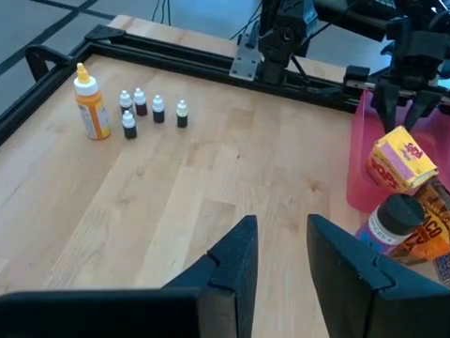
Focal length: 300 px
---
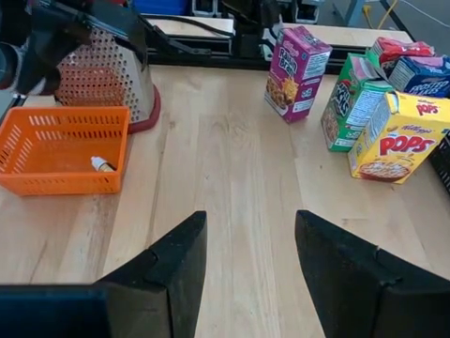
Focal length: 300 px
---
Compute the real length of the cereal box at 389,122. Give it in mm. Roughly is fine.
134 millimetres
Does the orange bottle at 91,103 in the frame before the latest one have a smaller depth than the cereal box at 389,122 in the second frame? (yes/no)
no
